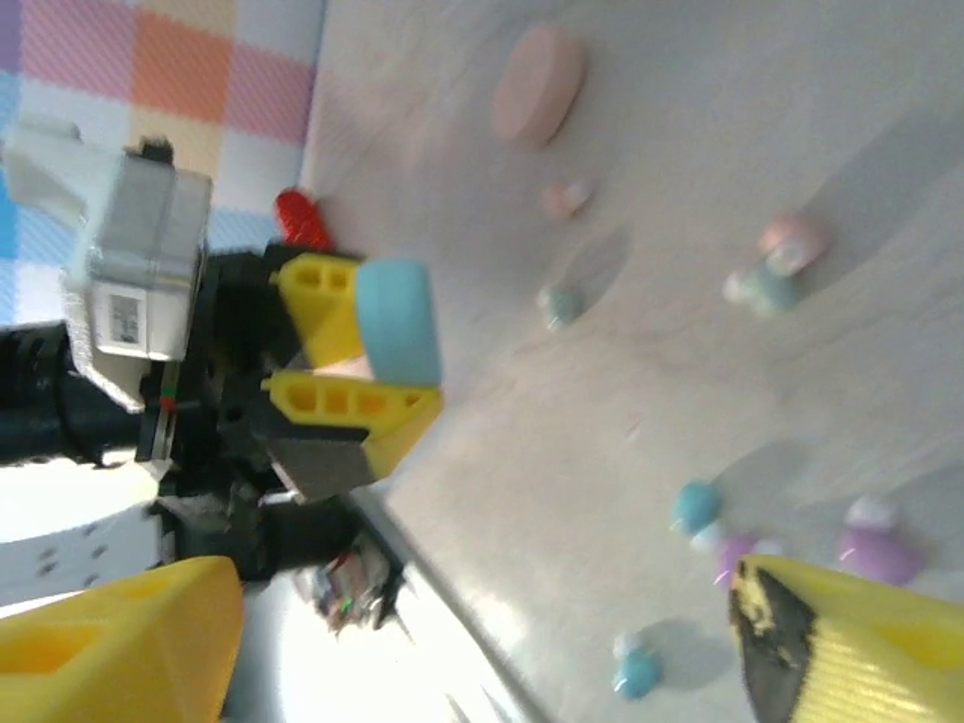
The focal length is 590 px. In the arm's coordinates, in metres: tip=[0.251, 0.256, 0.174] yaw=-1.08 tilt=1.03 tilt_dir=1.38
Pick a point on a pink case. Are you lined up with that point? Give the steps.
Pink case: pixel (536, 83)
Spot straight below the gripper: (875, 502)
Error right in the picture ≈ -0.127 m
Error up in the picture ≈ 0.199 m
Picture right, in the arm's axes = (cos(yaw), sin(yaw)) = (cos(-1.08), sin(-1.08)) = (0.471, -0.882)
Picture up, in the arm's axes = (-sin(yaw), cos(yaw)) = (0.882, 0.471)
Move = error right · picture right + error up · picture up = -0.127 · (0.471, -0.882) + 0.199 · (0.882, 0.471) = (0.116, 0.206) m
Goal = tip + move = (0.251, 0.256) + (0.116, 0.206) = (0.367, 0.462) m
Length of the move = √(0.116² + 0.206²) = 0.236 m
Lined up (within 0.02 m)? 0.236 ≥ 0.02, so no
